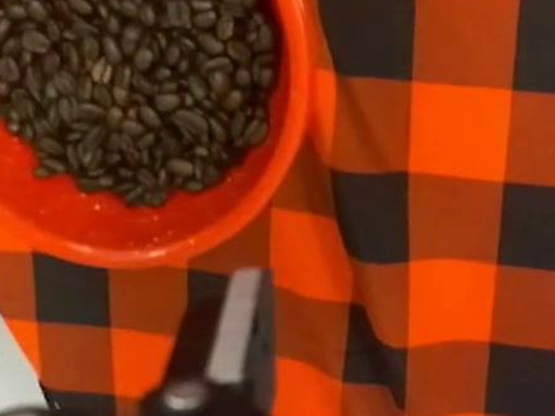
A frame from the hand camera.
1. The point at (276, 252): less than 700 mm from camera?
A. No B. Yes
B.
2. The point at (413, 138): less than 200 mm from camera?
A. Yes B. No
B.
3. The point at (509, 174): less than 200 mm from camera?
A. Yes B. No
B.
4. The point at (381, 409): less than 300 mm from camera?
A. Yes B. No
B.
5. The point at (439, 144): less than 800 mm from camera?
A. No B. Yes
B.
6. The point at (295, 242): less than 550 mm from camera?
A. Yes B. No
A.
